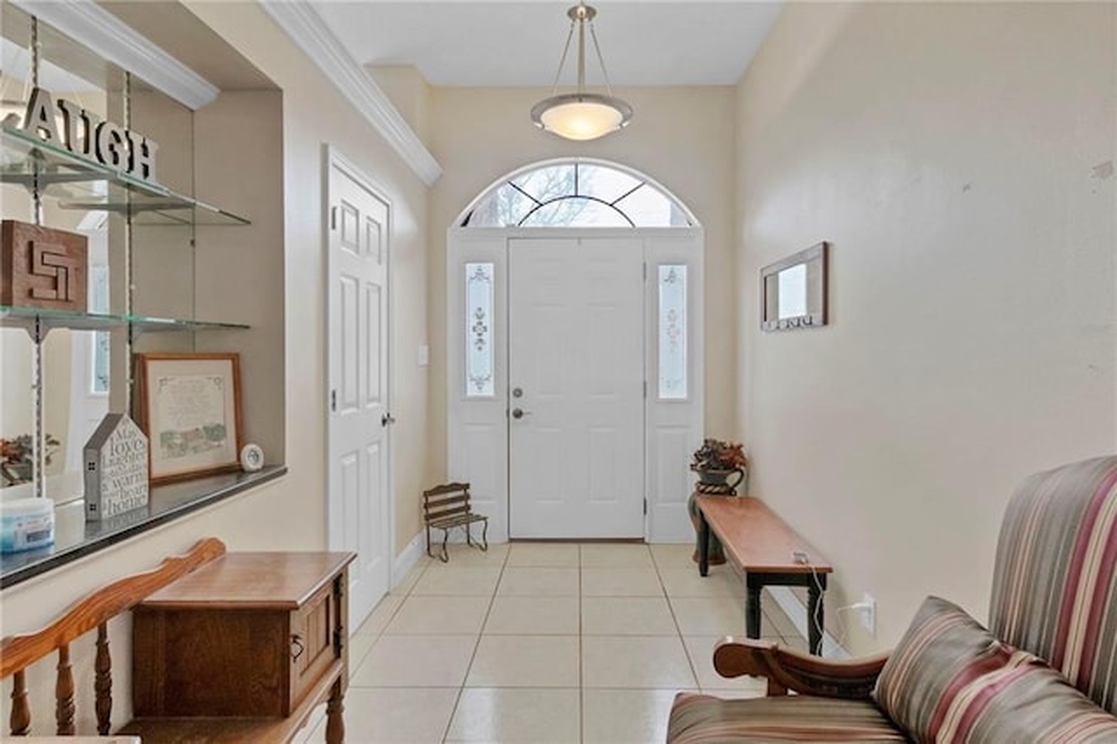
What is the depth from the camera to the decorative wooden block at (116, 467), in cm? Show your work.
Opposite edges: (116, 412), (115, 517)
Actual span across the line of sight ~ 26.0 cm
Span in the image = sqrt((116 - 115)**2 + (517 - 412)**2) = 105 px
Focal length ~ 630 px
Distance = focal length * actual span / span in the image = 630 * 26.0 / 105 = 156.0 cm
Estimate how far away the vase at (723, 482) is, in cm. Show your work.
Opposite edges: (695, 481), (743, 482)
Actual span across the line of sight ~ 28.8 cm
Span in the image = sqrt((743 - 695)**2 + (482 - 481)**2) = 48 px
Distance = focal length * actual span / span in the image = 630 * 28.8 / 48 = 378.0 cm
